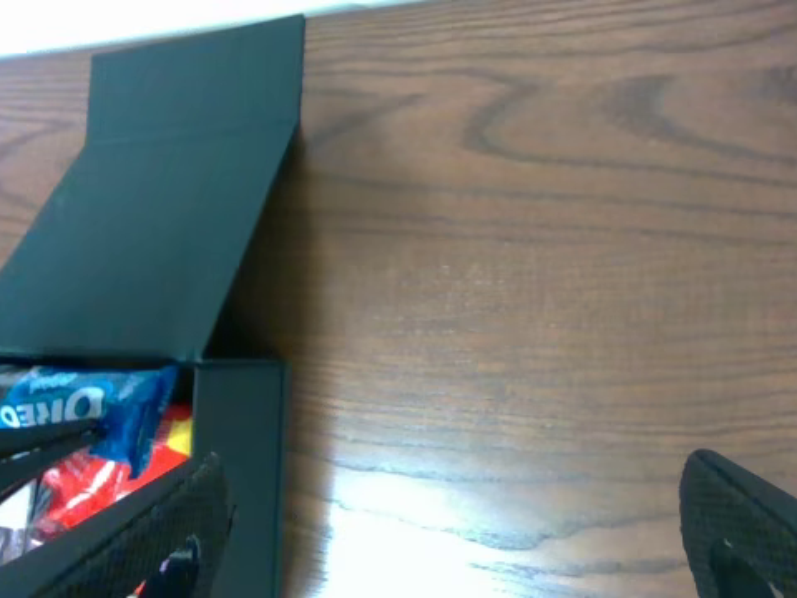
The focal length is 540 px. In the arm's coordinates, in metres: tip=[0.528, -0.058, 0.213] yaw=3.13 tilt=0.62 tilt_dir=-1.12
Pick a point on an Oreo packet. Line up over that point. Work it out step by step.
Oreo packet: pixel (7, 396)
Going straight down, the gripper lands at: (564, 402)
Error right in the picture ≈ -0.293 m
Error up in the picture ≈ 0.001 m
Picture right, in the arm's axes = (cos(yaw), sin(yaw)) = (cos(3.13), sin(3.13)) = (-1.000, 0.012)
Picture up, in the arm's axes = (-sin(yaw), cos(yaw)) = (-0.012, -1.000)
Move = error right × picture right + error up × picture up = -0.293 × (-1.000, 0.012) + 0.001 × (-0.012, -1.000) = (0.293, -0.005) m
Target = tip + move = (0.528, -0.058) + (0.293, -0.005) = (0.821, -0.063) m
Length of the move = √(0.293² + (-0.005)²) = 0.293 m
Already lined up (within 0.02 m)? 0.293 ≥ 0.02, so no
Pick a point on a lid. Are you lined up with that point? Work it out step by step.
Lid: pixel (110, 288)
Going straight down, the gripper lands at: (564, 402)
Error right in the picture ≈ -0.269 m
Error up in the picture ≈ 0.065 m
Picture right, in the arm's axes = (cos(yaw), sin(yaw)) = (cos(3.13), sin(3.13)) = (-1.000, 0.012)
Picture up, in the arm's axes = (-sin(yaw), cos(yaw)) = (-0.012, -1.000)
Move = error right × picture right + error up × picture up = -0.269 × (-1.000, 0.012) + 0.065 × (-0.012, -1.000) = (0.268, -0.068) m
Target = tip + move = (0.528, -0.058) + (0.268, -0.068) = (0.796, -0.126) m
Length of the move = √(0.268² + (-0.068)²) = 0.276 m
Lined up (within 0.02 m)? 0.276 ≥ 0.02, so no
